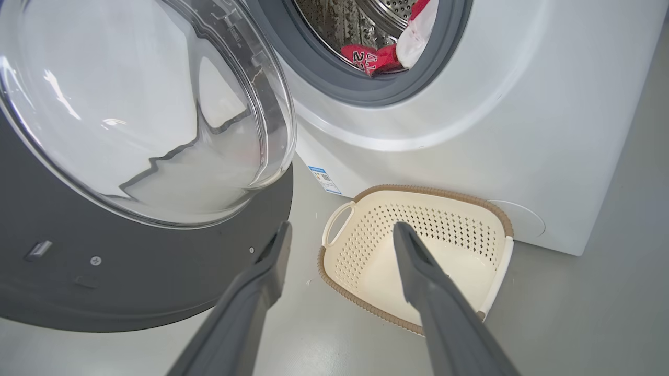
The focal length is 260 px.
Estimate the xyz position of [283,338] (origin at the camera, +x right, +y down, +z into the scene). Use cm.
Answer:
(-10.4, 31.0, 52.5)

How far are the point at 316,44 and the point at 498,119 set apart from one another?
0.312m

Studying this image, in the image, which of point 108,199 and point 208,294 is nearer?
point 108,199

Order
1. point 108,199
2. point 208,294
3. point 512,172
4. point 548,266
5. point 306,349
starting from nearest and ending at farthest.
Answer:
point 108,199 < point 208,294 < point 512,172 < point 548,266 < point 306,349

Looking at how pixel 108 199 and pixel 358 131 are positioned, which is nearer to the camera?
pixel 108 199

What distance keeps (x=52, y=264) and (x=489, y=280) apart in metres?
0.518

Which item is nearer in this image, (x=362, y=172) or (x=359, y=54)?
(x=359, y=54)

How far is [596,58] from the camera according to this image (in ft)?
0.598

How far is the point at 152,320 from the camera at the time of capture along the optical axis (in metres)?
0.221

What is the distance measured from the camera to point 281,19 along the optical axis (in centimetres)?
39.0

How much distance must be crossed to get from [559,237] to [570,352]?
151mm

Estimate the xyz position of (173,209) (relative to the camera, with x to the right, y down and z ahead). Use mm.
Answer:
(-157, 20, 249)

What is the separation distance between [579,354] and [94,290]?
21.26 inches

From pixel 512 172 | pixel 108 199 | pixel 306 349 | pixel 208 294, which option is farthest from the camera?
pixel 306 349

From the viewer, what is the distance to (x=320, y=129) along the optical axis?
49.7cm

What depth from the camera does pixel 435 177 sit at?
0.411 m

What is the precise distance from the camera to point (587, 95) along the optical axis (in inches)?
8.06

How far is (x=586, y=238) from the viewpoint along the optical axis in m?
0.324

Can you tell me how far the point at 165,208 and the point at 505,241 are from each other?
39.8 cm

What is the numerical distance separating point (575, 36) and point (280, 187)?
35.0 cm

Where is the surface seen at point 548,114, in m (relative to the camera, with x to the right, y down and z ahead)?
(0.205, -0.071, 0.236)

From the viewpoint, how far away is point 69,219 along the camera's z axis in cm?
18.4

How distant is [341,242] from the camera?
486 millimetres
